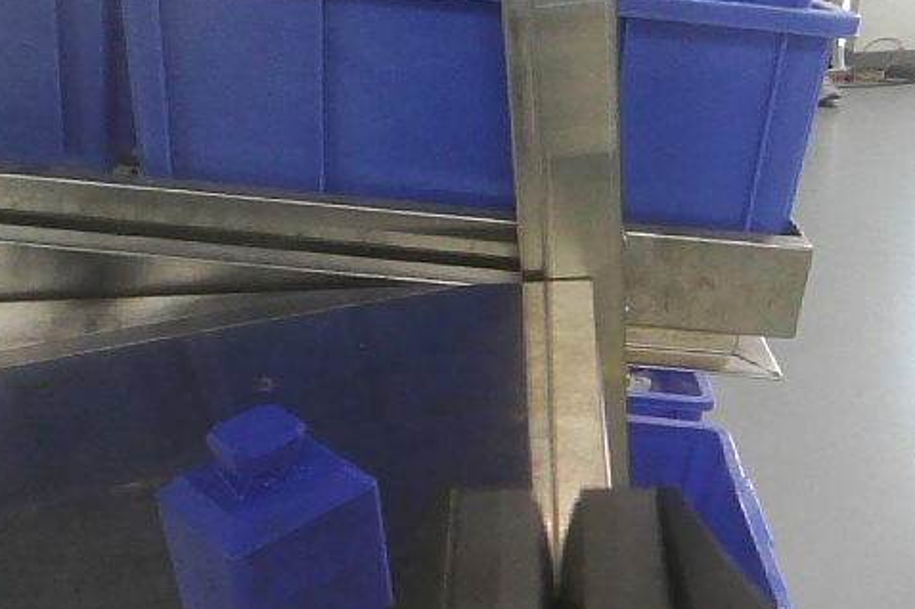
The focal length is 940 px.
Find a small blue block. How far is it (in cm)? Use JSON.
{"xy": [272, 527], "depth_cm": 25.9}
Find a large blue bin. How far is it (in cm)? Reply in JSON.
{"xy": [37, 89], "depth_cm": 64.5}
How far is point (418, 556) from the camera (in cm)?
9.9
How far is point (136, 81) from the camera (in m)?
0.622
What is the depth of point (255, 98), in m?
0.622
